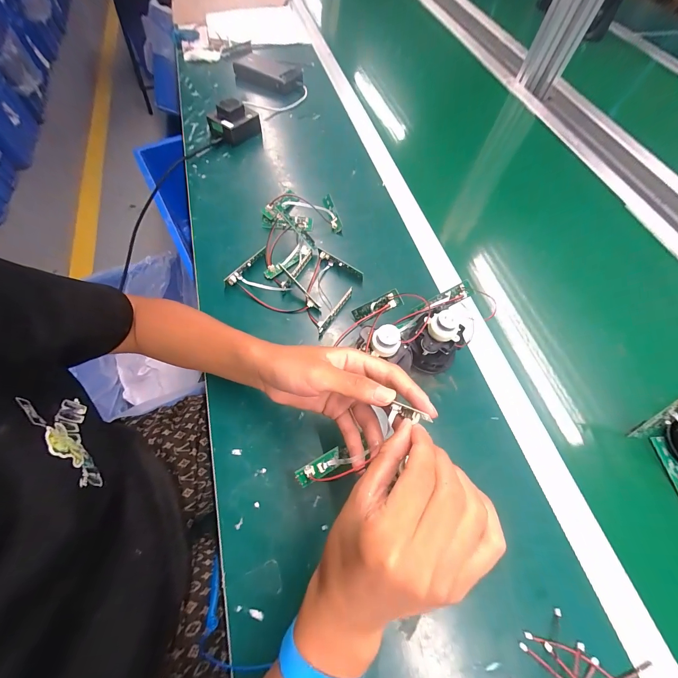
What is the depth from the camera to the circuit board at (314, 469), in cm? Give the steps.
Edge pixels: (296, 480), (339, 454)
Real size parallel to the image plane ≈ 4.7 cm
Size in the image = √((339 - 296)² + (480 - 454)²) = 50 px
Focal length ≈ 300 px
Distance = focal length × real size / size in the image = 300 × 4.7 / 50 = 28.2 cm
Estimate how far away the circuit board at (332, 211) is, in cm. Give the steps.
Edge pixels: (326, 194), (340, 234)
Real size parallel to the image plane ≈ 7.2 cm
Size in the image = √((340 - 326)² + (234 - 194)²) = 42 px
Distance = focal length × real size / size in the image = 300 × 7.2 / 42 = 51.4 cm
